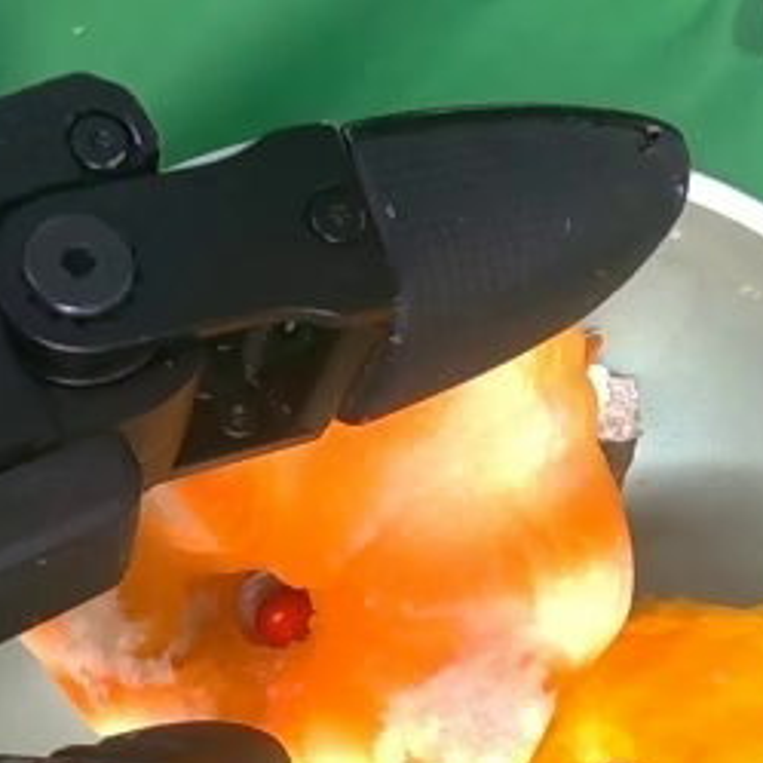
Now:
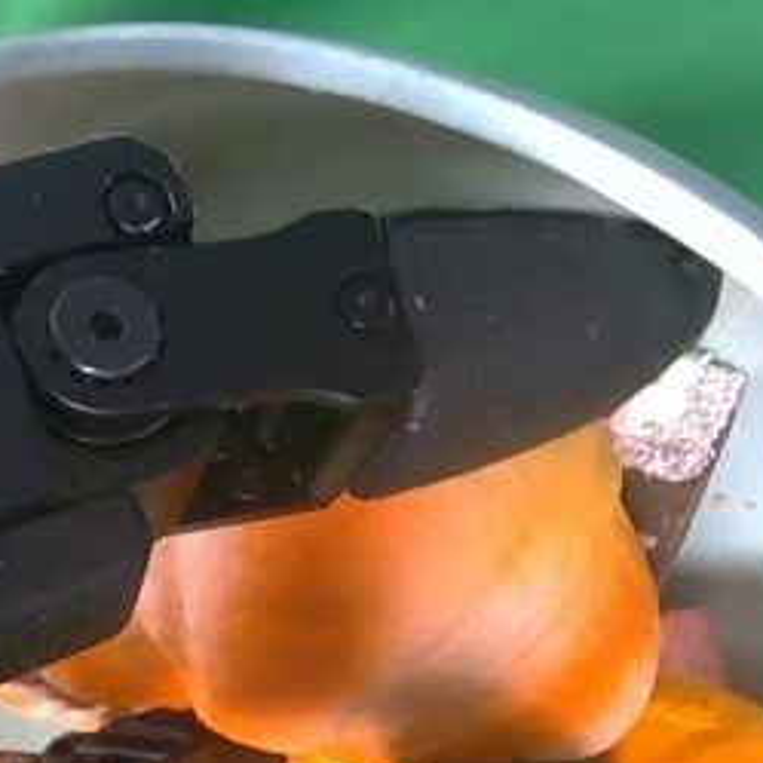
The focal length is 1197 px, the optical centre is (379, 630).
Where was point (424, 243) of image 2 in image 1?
moved
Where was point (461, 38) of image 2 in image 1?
hidden
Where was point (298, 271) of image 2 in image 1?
moved
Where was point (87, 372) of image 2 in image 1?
moved
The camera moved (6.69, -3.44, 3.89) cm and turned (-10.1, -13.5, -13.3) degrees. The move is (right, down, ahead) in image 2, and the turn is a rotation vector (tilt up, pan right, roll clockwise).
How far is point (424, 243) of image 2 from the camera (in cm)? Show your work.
In image 1: it moved, so can't triangulate
Depth ≈ 11.4 cm
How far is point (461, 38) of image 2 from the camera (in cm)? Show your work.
In image 1: hidden, so can't triangulate
Depth ≈ 17.2 cm
